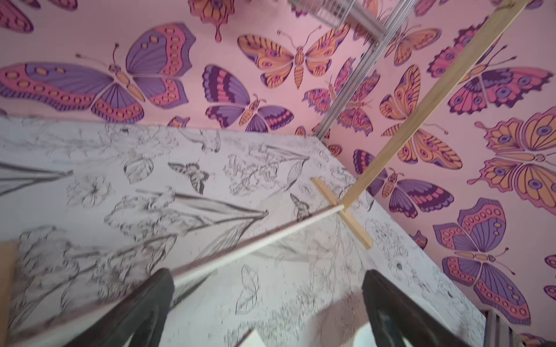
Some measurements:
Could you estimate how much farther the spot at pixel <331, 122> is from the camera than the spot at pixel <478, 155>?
33.1 centimeters
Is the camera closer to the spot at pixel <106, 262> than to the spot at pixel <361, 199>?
yes
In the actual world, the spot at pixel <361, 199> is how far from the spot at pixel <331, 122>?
36.3 centimeters
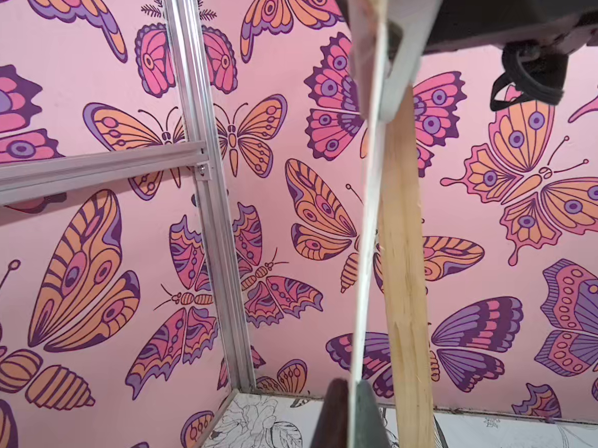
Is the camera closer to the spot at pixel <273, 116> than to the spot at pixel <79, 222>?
no
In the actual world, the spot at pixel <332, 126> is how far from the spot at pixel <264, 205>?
17.4 centimeters
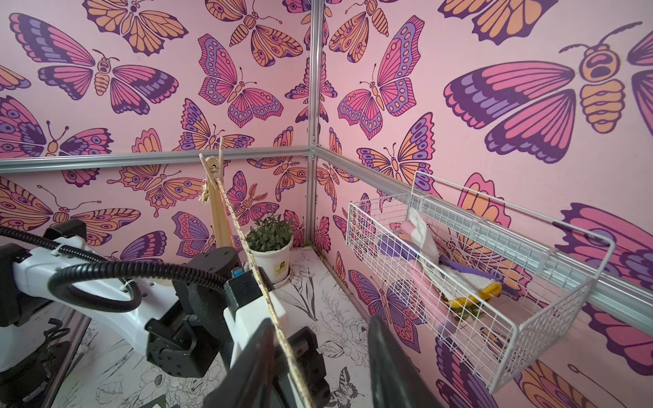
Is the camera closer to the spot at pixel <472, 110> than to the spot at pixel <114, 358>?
yes
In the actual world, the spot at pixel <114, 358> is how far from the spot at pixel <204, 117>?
63.2 centimeters
